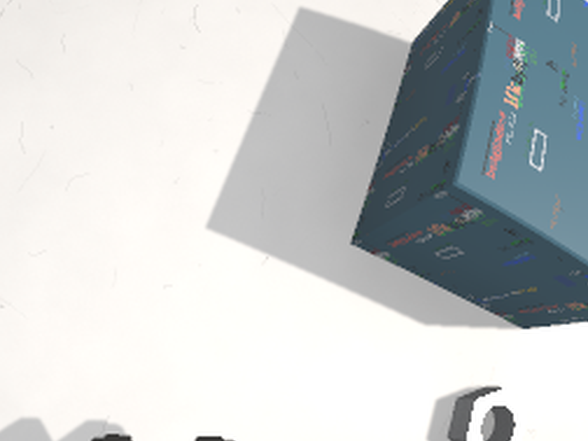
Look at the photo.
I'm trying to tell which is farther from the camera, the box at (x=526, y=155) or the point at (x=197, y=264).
The point at (x=197, y=264)
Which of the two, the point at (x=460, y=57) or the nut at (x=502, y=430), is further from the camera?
The nut at (x=502, y=430)
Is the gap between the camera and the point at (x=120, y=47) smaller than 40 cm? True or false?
True
